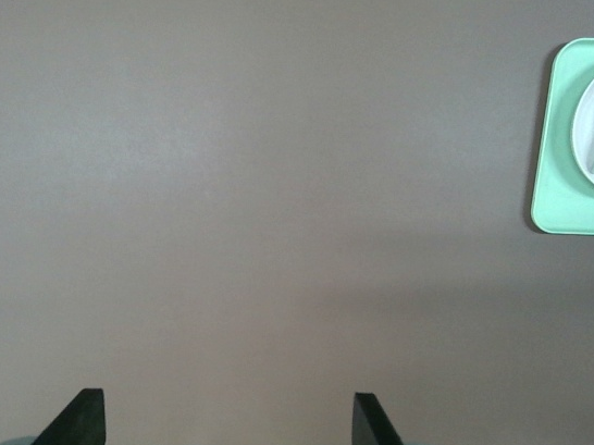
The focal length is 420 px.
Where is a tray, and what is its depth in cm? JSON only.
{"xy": [565, 208], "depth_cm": 61.2}
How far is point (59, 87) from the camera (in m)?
0.61
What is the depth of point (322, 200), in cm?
62.3
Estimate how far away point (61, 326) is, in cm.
66.5
